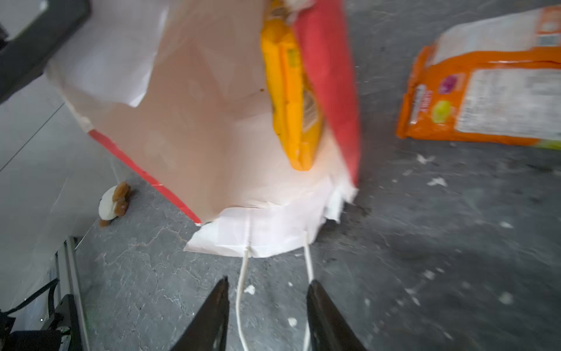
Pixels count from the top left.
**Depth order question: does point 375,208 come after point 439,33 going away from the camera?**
no

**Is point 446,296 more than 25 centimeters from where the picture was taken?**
no

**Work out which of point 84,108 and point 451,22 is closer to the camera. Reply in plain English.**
Checking point 84,108 against point 451,22, the one with less depth is point 84,108.

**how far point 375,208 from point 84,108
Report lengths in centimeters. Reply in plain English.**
distance from point 375,208 to point 84,108 is roughly 22.9 centimeters

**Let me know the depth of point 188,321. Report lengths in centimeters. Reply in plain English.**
The camera is separated from point 188,321 by 22.1 centimeters.

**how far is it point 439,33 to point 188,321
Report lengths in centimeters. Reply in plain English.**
distance from point 439,33 to point 188,321 is roughly 43.6 centimeters

